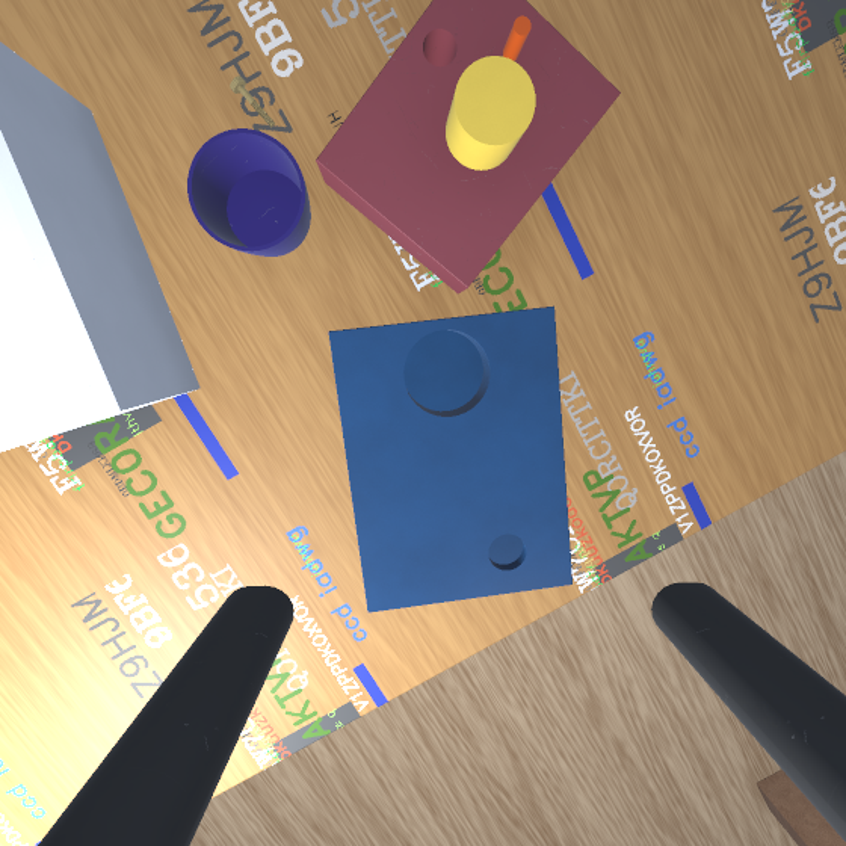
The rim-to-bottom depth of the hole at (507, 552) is 8 mm.
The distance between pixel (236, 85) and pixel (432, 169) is 134 mm.
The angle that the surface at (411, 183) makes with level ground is 0°.
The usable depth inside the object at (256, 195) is 49 mm.
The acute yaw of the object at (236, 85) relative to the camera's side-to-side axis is 48°.
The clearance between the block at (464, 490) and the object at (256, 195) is 55 mm.
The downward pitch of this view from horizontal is 80°.
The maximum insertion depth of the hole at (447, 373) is 22 mm.
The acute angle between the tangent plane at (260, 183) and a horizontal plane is 0°.
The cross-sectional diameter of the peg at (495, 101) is 41 mm.
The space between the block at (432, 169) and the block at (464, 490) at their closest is 17 mm.
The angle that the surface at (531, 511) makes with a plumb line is 90°.
